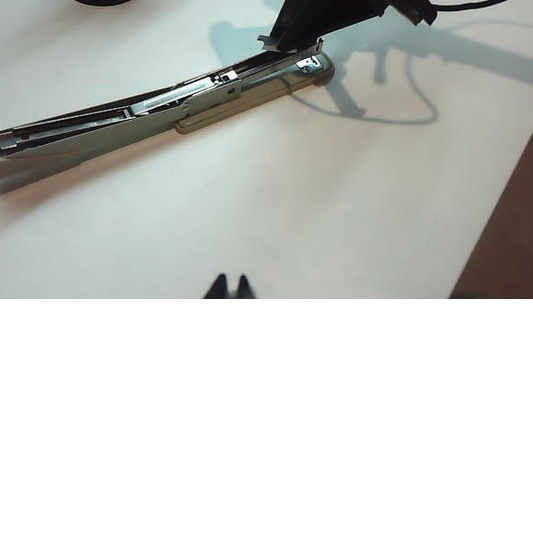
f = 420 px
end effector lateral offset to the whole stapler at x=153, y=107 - Left: 8.1 cm.
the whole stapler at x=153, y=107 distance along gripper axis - 21.2 cm.
